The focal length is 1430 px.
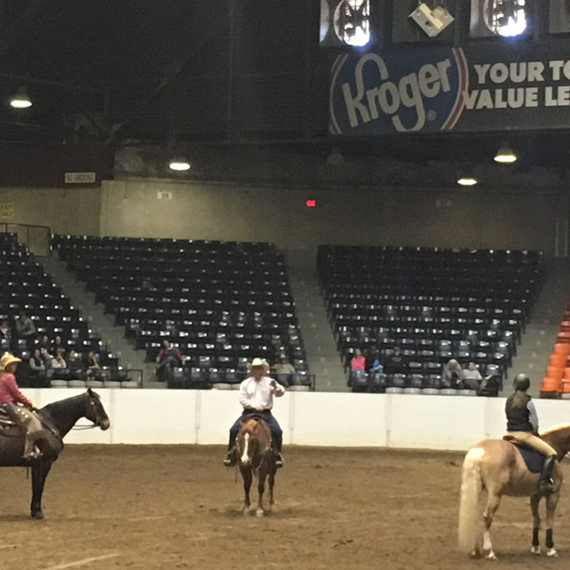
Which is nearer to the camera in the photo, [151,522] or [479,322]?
[151,522]

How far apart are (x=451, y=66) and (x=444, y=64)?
0.53 feet

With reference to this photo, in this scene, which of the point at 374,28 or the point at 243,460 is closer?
the point at 243,460

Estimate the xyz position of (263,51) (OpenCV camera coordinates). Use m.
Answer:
(-0.47, -5.26, 32.11)

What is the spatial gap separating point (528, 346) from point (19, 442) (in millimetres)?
19035

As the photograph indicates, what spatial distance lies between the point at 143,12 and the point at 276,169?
6.31m

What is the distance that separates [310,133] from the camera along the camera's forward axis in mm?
31452

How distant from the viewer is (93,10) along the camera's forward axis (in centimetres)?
3291

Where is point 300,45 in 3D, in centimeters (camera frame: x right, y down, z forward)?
(34, -532, 3165)

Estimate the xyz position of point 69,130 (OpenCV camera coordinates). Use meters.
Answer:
(-5.51, -3.95, 36.45)

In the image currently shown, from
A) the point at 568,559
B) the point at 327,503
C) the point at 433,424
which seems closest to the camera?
the point at 568,559

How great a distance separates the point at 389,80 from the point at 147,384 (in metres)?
7.99

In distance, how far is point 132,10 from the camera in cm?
3307

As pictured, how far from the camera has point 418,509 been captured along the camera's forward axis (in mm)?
17732

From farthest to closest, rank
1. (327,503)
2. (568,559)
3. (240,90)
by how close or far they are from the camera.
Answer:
(240,90)
(327,503)
(568,559)

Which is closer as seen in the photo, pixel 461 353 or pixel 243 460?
pixel 243 460

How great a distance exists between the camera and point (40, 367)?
87.1 ft

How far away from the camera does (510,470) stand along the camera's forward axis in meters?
13.5

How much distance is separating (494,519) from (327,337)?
16.7 metres

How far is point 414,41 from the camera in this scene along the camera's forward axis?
29723mm

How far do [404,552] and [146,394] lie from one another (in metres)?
12.9

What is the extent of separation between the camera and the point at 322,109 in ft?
102

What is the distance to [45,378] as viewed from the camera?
26.5 m
